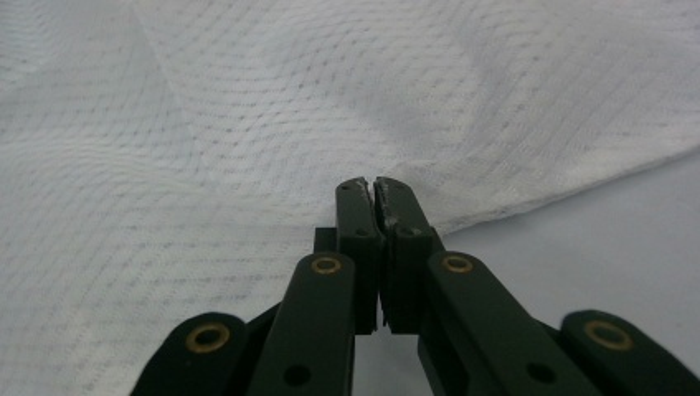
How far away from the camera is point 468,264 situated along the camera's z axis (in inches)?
2.81

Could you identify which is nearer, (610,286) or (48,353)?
(610,286)

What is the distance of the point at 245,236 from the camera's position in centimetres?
12.4

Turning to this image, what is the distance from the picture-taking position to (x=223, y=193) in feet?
0.459

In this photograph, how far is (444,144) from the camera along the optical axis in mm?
130

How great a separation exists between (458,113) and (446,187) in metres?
0.030

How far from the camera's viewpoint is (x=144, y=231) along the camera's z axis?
129 mm

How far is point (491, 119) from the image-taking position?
0.128 meters

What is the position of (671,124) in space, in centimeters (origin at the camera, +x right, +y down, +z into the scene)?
(11.1, -2.5, 12.3)

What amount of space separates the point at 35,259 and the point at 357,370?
0.124m

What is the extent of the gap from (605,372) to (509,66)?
11.7 cm

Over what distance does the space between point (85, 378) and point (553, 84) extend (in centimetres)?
19.0

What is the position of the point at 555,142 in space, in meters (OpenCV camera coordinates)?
(0.074, -0.020, 0.128)

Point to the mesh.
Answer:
[246, 124]

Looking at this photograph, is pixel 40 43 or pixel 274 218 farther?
pixel 40 43

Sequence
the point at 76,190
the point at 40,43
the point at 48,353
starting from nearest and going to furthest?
the point at 48,353 < the point at 76,190 < the point at 40,43

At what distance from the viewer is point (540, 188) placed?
0.113 metres

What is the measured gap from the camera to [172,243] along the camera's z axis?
124 millimetres
